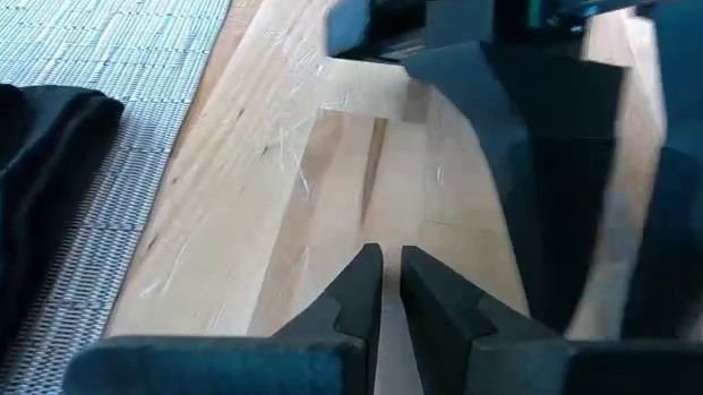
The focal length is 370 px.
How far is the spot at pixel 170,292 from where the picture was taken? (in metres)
0.10

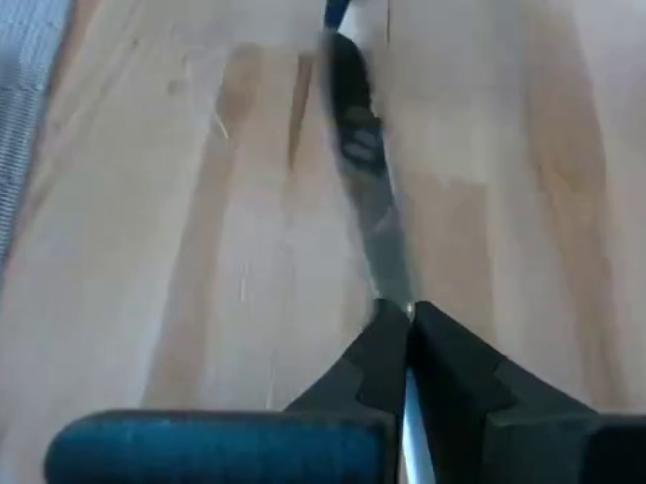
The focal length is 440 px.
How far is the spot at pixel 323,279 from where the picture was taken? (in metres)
0.12

